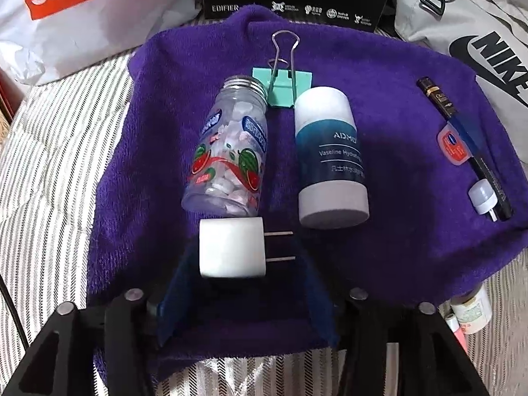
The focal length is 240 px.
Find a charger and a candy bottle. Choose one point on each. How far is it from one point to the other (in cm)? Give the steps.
Charger: at (231, 253), depth ~ 10.0 cm
Candy bottle: at (228, 152), depth ~ 10.7 cm
Offset across the image ~ 4.3 cm
Depth offset = 10.7 - 10.0 = 0.7 cm
Straight-line distance = sqrt(offset across the image**2 + depth offset**2) = sqrt(4.3**2 + 0.7**2) = 4.4 cm
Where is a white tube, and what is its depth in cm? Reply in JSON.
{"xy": [329, 156], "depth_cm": 11.0}
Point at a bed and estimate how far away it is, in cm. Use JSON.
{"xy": [51, 187], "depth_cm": 14.3}
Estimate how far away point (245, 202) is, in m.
0.110
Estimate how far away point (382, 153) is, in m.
0.152
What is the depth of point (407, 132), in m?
0.161
